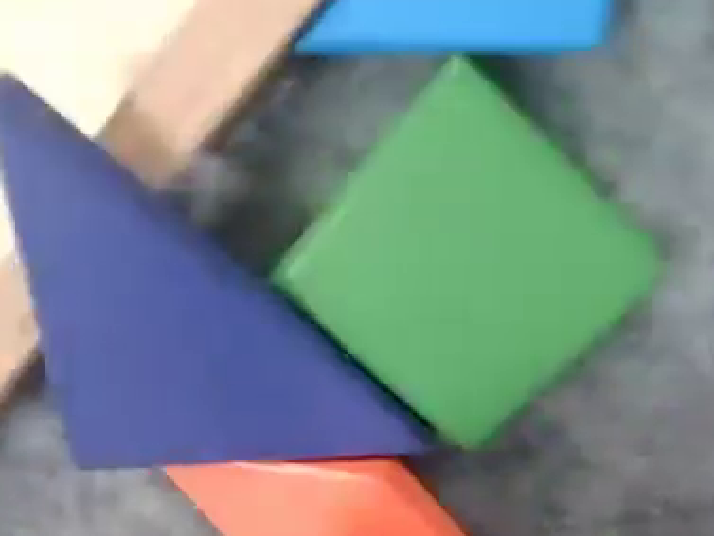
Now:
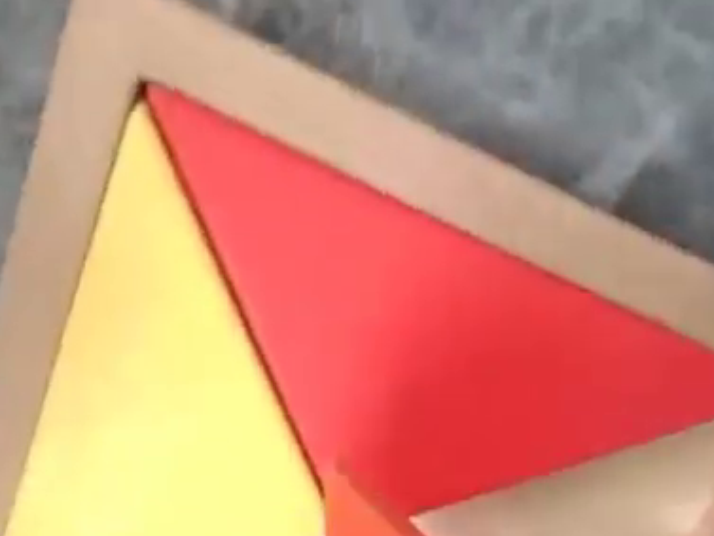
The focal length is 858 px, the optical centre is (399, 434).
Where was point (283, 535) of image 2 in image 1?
out of view
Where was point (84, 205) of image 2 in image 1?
out of view
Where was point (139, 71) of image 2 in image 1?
out of view
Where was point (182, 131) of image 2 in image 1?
out of view
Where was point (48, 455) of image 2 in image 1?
out of view
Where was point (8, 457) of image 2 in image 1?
out of view
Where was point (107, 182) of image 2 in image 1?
out of view
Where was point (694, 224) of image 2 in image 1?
out of view
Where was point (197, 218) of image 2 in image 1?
out of view
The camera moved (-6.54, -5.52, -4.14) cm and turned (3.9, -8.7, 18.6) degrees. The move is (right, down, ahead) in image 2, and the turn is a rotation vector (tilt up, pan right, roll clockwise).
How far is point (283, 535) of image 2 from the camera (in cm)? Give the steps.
In image 1: out of view, so can't triangulate
Depth: about 13.4 cm
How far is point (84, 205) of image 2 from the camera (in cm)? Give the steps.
In image 1: out of view, so can't triangulate
Depth: about 11.7 cm
